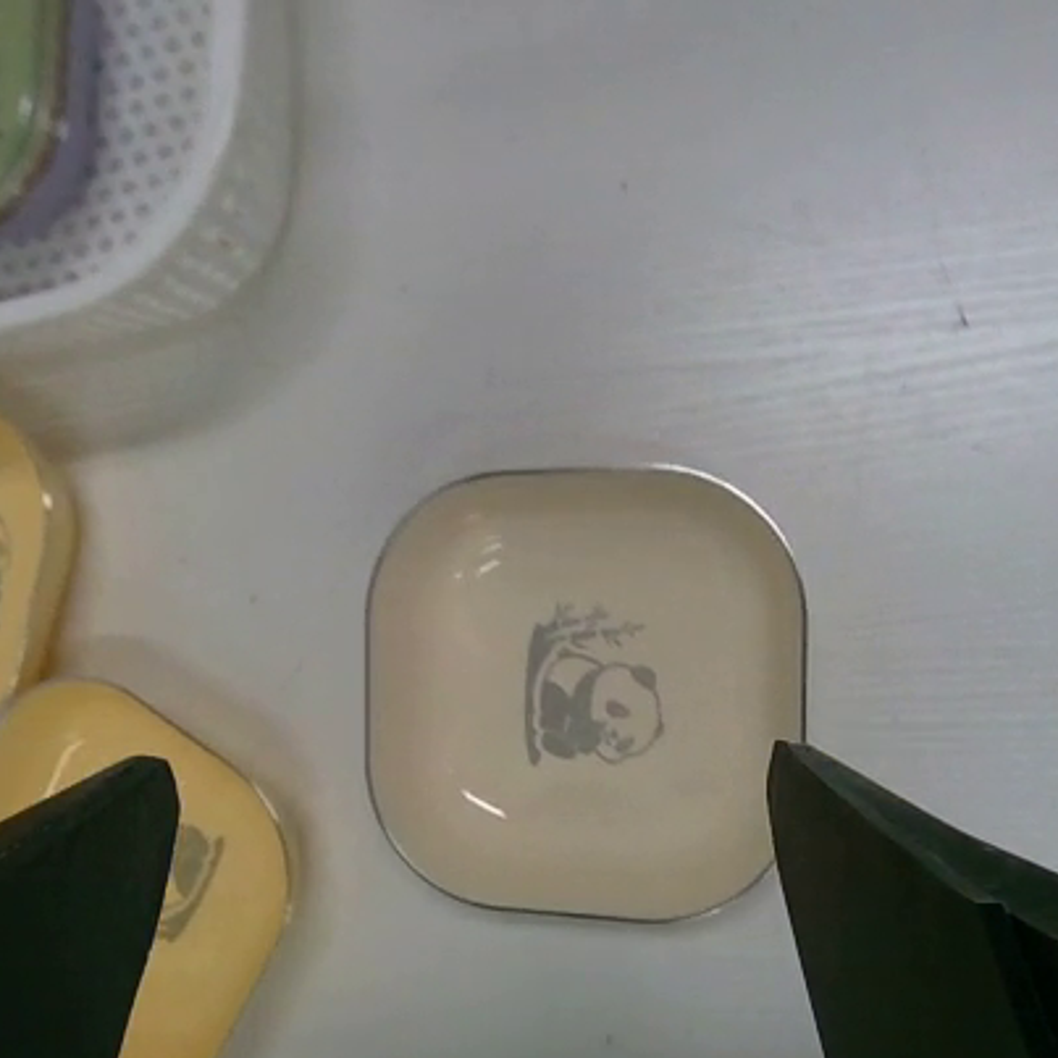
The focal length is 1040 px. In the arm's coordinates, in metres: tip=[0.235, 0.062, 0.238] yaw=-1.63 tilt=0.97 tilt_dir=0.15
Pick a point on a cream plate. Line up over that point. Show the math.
Cream plate: pixel (586, 636)
Spot straight below the gripper: (679, 730)
Gap right in the picture ≈ -0.031 m
Gap up in the picture ≈ 0.033 m
Picture right, in the arm's axes = (cos(yaw), sin(yaw)) = (cos(-1.63), sin(-1.63)) = (-0.059, -0.998)
Picture up, in the arm's axes = (-sin(yaw), cos(yaw)) = (0.998, -0.059)
Move = gap right × picture right + gap up × picture up = -0.031 × (-0.059, -0.998) + 0.033 × (0.998, -0.059) = (0.035, 0.029) m
New position = tip + move = (0.235, 0.062) + (0.035, 0.029) = (0.270, 0.091) m
Length of the move = √(0.035² + 0.029²) = 0.045 m
Already lined up (within 0.02 m)? 0.045 ≥ 0.02, so no
